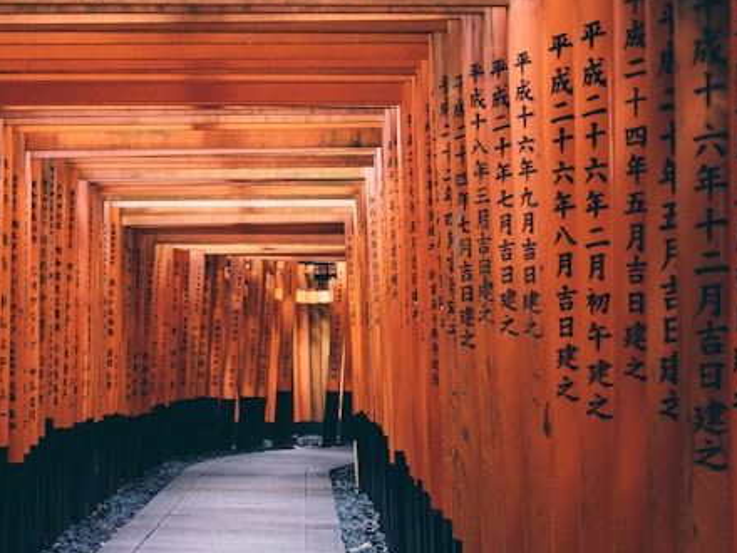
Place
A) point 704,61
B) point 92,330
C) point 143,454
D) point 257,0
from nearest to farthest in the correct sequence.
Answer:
point 704,61
point 257,0
point 92,330
point 143,454

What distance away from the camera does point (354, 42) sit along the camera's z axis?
6743 mm

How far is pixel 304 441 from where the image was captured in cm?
2537

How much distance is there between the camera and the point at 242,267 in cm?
2207

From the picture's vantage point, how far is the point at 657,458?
11.5 feet

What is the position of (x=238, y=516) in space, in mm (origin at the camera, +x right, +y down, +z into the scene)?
(-1511, 2804, 13778)

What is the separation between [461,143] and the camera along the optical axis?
19.8 ft

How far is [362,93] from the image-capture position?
322 inches

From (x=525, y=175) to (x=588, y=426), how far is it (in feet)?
3.73

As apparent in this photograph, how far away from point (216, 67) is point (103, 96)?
46.2 inches

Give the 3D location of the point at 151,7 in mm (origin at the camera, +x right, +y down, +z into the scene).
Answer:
(-1032, -1279, 5660)

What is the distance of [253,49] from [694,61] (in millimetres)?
3619

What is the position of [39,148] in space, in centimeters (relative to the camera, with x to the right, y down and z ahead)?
(-283, -111, 1010)

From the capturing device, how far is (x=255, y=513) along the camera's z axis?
46.2ft

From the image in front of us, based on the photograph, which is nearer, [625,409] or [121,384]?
[625,409]

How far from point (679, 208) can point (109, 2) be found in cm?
322

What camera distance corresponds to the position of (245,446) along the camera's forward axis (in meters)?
23.0

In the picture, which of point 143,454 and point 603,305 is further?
point 143,454

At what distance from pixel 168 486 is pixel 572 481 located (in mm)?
13304

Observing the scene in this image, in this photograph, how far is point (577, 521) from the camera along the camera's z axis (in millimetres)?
4227

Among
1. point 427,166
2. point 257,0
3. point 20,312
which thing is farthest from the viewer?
point 20,312

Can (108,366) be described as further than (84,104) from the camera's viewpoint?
Yes

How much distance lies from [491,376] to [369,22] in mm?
1946
